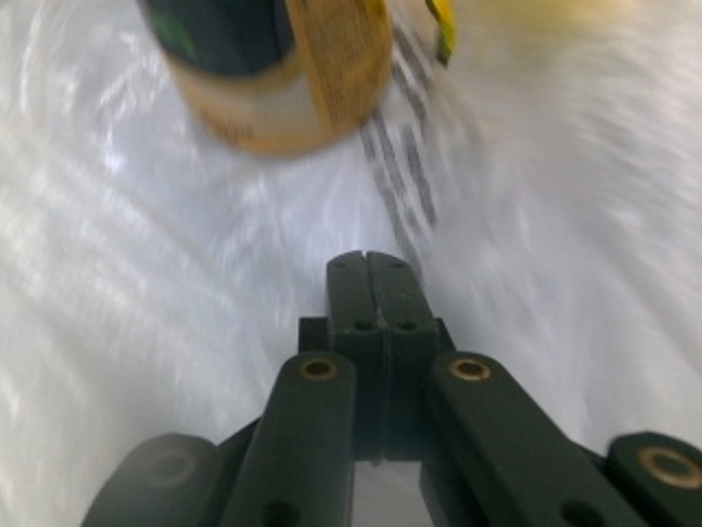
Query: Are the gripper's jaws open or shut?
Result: Shut
Query: Determine the distance from the spot at pixel column 80, row 273 to the surface at column 185, row 187. No need to be exact. Reply in plain English.
Result: distance from the spot at pixel column 80, row 273 to the surface at column 185, row 187 is roughly 41 mm
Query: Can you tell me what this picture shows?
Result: A dark robotic gripper points toward a labelled container with an orange-tan lower edge, over a shiny, wrinkled, whitish plastic-like surface.
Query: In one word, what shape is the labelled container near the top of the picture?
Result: Cylindrical
